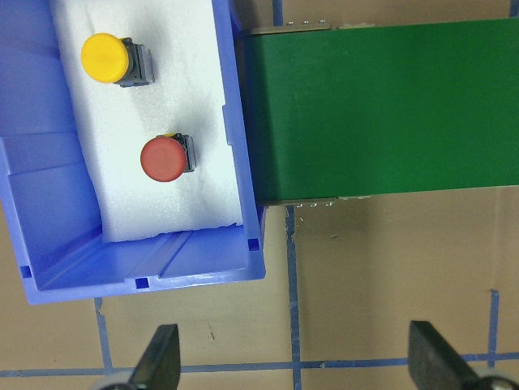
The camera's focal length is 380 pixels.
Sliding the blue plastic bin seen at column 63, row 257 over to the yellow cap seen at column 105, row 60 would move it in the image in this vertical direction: up.
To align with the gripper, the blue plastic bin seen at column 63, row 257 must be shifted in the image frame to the right.
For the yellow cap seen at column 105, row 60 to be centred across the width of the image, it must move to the right.
